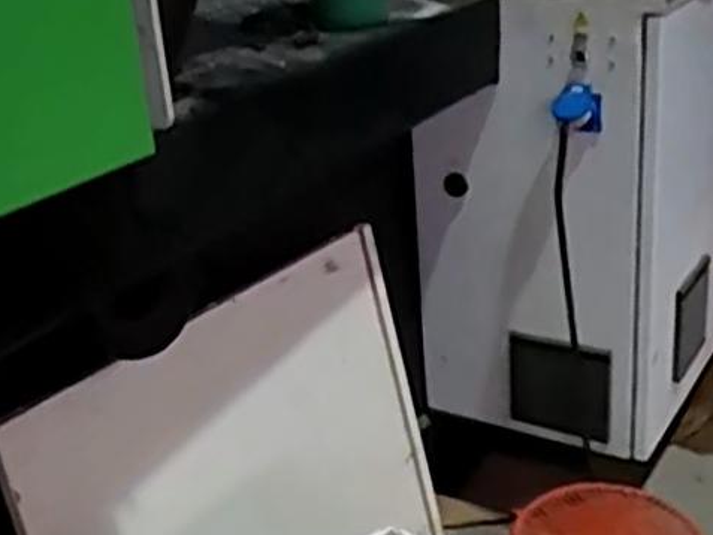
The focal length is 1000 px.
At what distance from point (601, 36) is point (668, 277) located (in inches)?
13.72

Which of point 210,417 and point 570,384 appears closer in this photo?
point 210,417

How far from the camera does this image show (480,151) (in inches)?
53.39

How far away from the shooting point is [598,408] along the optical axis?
1387 millimetres

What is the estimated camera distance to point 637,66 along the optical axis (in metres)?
1.206

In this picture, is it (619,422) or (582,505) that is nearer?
(582,505)

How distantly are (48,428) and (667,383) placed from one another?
87.6 centimetres

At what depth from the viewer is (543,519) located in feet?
4.085

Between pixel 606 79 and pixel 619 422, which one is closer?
pixel 606 79

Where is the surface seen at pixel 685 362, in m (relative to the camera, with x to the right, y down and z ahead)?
(0.467, 0.134, 1.450)

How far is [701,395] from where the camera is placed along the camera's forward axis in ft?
5.840

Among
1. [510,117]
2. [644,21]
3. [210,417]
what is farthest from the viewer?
[510,117]

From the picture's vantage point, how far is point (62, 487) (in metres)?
0.910

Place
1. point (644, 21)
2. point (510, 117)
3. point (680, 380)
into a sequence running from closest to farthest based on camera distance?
point (644, 21)
point (510, 117)
point (680, 380)

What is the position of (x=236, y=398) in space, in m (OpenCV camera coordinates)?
(-0.125, 0.137, 1.048)

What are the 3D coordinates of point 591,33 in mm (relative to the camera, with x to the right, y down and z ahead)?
(284, -284, 1215)

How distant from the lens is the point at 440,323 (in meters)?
1.511

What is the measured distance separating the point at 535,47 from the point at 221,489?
2.174ft

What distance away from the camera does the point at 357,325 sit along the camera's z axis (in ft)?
3.996

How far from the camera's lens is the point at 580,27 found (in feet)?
3.990

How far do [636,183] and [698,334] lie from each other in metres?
0.329

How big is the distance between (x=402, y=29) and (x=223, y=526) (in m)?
0.558

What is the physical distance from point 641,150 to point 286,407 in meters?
0.544
